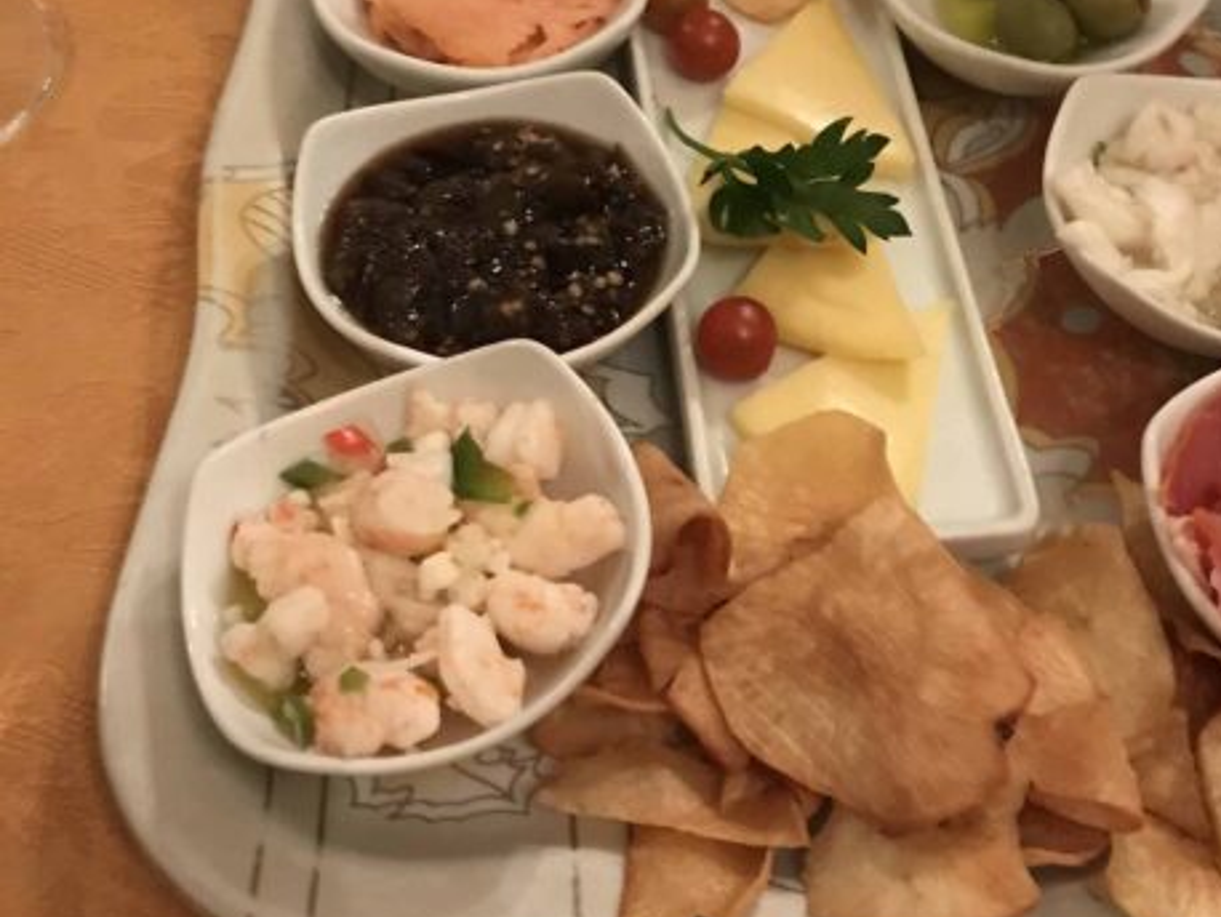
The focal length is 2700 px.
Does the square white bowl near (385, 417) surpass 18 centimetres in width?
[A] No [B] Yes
A
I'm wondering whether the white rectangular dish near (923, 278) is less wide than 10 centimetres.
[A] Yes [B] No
A
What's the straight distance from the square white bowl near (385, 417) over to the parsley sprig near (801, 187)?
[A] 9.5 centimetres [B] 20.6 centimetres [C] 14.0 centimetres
C
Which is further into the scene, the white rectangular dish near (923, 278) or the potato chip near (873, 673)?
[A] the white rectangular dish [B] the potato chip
A
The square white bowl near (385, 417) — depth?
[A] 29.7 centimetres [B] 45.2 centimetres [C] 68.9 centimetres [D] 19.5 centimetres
C
